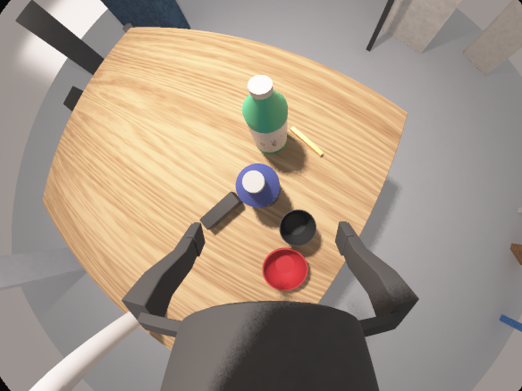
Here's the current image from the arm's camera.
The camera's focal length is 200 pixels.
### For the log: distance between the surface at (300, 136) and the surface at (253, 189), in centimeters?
19.6 centimeters.

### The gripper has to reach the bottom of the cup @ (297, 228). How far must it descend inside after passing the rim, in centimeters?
7.6 centimeters.

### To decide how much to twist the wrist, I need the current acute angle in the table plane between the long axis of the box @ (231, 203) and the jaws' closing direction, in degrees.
40 degrees.

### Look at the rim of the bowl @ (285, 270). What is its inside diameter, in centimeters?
8.0 centimeters.

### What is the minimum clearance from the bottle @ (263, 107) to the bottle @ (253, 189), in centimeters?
4.3 centimeters.

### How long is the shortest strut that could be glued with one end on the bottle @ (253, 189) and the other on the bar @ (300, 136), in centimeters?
9.8 centimeters.

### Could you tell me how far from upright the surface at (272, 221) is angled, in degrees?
90 degrees.

